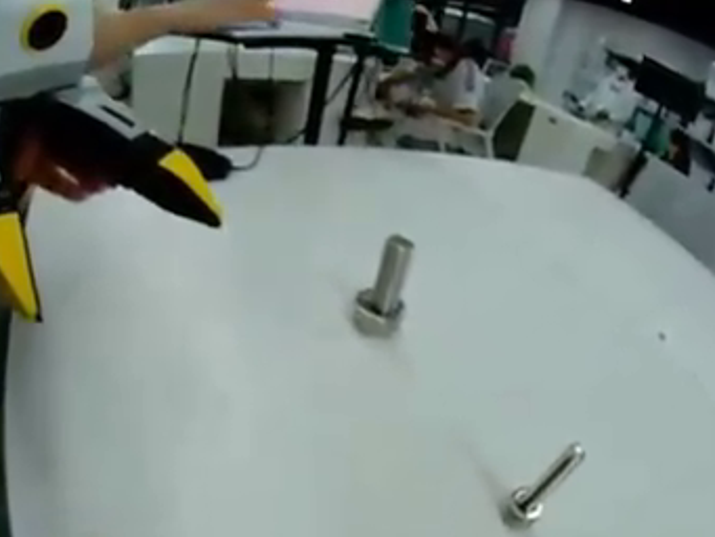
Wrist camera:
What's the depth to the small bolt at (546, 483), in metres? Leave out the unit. 0.183
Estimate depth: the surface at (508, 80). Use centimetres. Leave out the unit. 239.9
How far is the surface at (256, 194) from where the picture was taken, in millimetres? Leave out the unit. 458
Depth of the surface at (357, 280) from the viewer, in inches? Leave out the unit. 14.0
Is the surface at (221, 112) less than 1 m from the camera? nope
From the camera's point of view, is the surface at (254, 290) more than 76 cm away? nope
